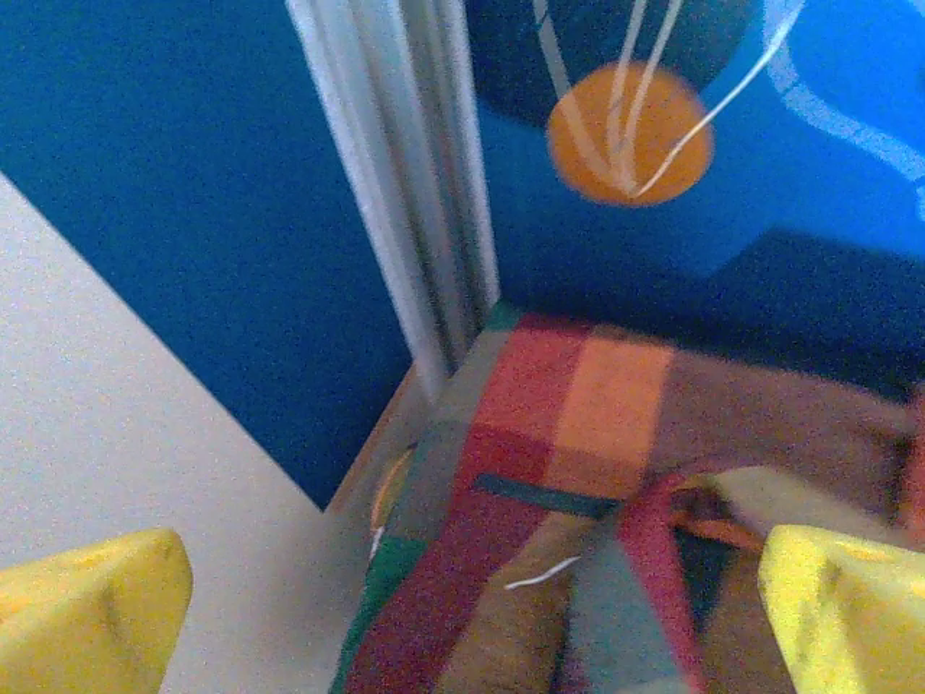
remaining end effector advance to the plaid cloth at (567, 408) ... 0.129 meters
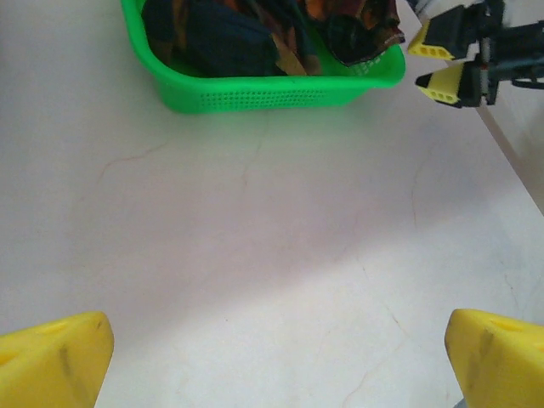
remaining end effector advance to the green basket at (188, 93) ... 0.308 meters
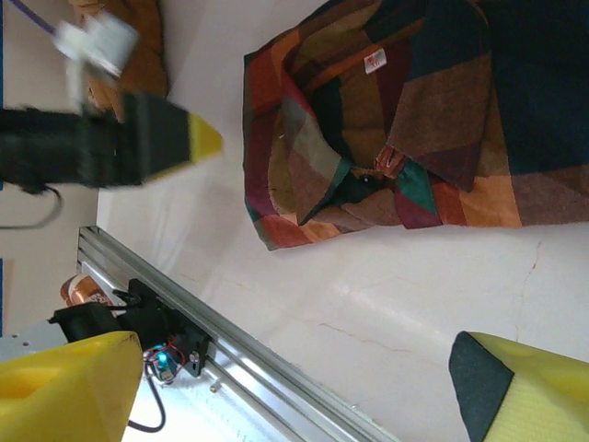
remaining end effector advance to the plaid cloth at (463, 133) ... 0.161 meters
